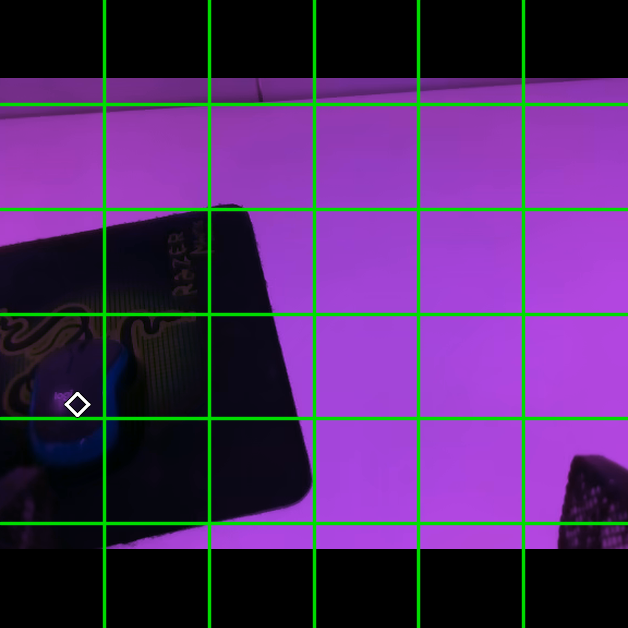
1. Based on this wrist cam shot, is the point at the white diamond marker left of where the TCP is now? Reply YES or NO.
YES
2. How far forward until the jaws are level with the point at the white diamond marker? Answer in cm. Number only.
25.1
